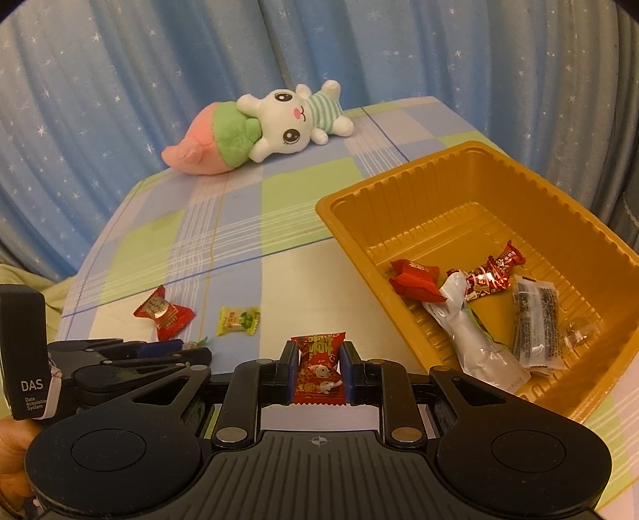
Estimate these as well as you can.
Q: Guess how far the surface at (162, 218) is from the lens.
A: About 48.5 cm.
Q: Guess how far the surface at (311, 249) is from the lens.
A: About 33.2 cm.
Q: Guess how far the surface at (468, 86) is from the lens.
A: About 63.3 cm.
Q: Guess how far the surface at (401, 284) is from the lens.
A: About 22.5 cm.
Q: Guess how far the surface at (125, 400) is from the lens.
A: About 6.1 cm.
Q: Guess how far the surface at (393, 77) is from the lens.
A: About 57.5 cm.
